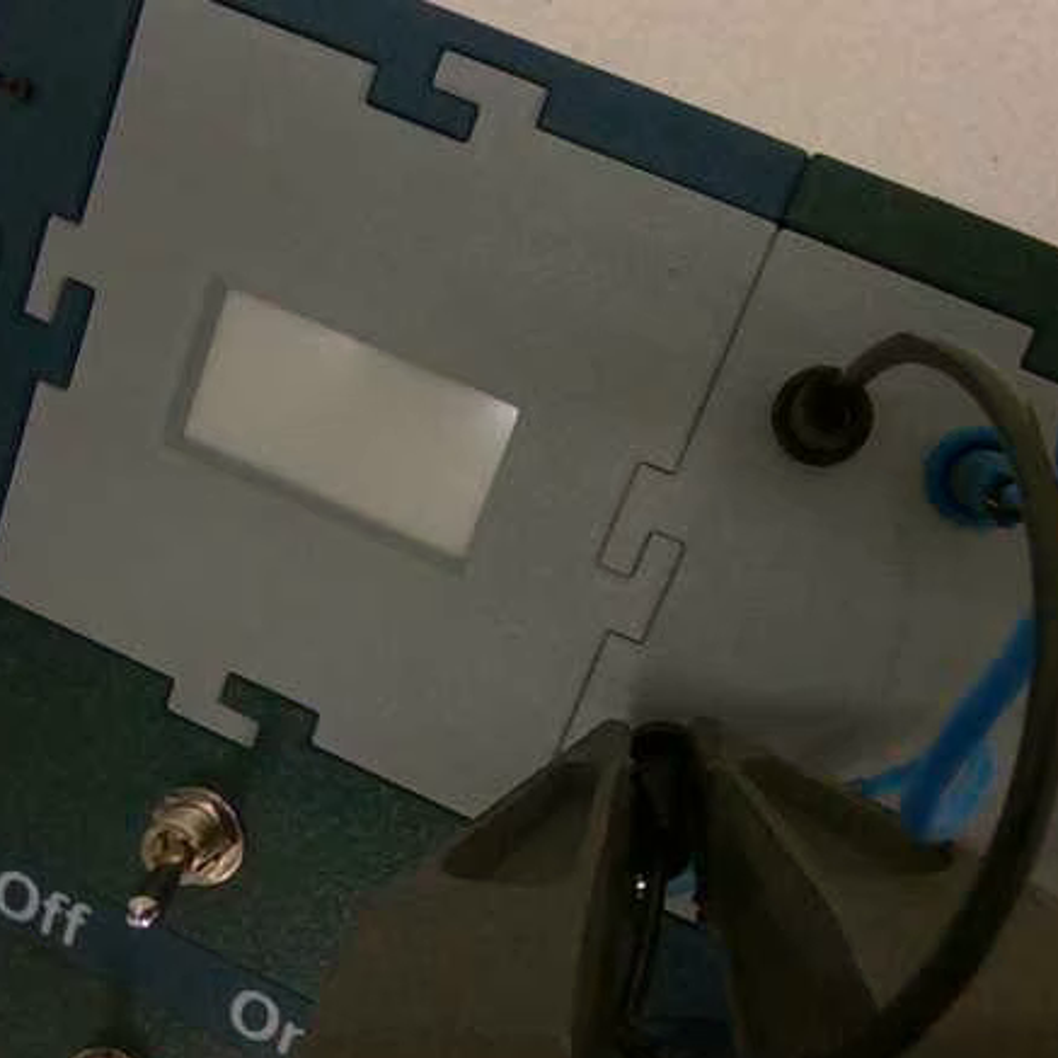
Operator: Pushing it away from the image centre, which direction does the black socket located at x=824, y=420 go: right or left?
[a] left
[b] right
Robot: [b] right
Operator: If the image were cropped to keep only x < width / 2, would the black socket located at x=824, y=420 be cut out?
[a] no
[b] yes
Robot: [b] yes
